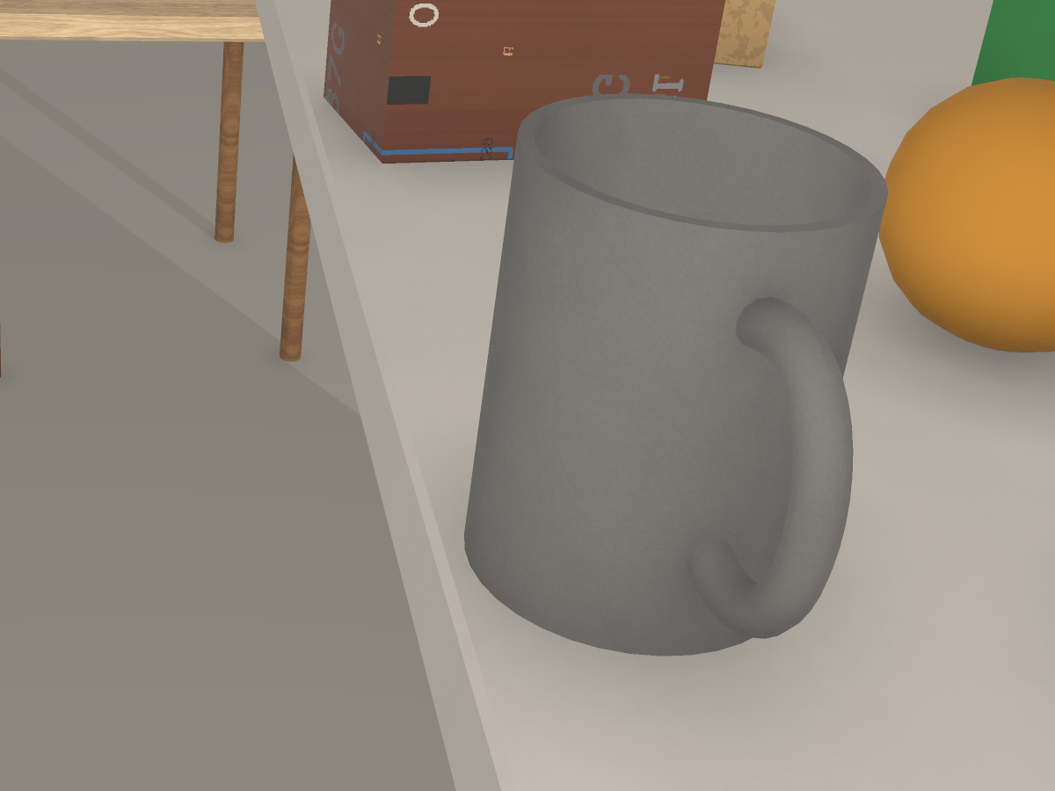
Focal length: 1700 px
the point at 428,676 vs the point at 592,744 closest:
the point at 592,744
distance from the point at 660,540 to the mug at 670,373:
36 millimeters
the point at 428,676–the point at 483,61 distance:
249 millimeters
